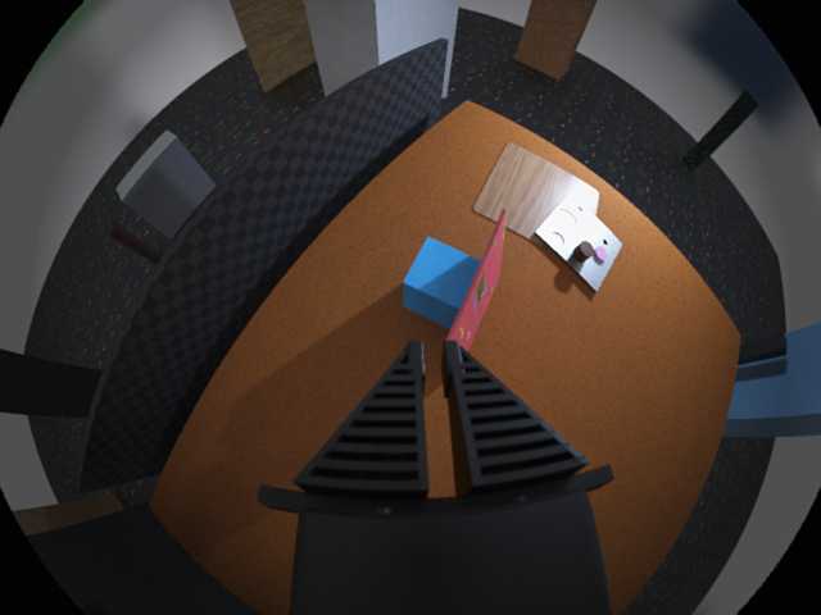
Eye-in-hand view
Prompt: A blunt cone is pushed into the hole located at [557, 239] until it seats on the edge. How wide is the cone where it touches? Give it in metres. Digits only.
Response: 0.033

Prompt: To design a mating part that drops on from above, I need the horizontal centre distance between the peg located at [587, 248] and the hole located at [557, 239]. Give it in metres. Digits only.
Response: 0.056

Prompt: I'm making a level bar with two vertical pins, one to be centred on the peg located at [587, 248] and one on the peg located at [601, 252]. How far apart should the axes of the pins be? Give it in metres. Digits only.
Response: 0.057

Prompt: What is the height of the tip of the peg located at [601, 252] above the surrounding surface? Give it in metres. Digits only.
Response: 0.008

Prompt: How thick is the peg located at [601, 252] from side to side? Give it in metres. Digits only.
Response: 0.032

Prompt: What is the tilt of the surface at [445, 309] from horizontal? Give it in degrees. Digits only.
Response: 89

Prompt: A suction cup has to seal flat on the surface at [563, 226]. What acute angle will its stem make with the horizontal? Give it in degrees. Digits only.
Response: 85

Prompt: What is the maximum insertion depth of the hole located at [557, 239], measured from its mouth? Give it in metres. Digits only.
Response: 0.003

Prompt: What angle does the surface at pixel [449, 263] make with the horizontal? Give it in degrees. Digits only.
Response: 0

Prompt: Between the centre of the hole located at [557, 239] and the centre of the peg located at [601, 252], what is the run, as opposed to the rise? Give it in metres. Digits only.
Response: 0.107

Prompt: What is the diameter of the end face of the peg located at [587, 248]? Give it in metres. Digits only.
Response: 0.035

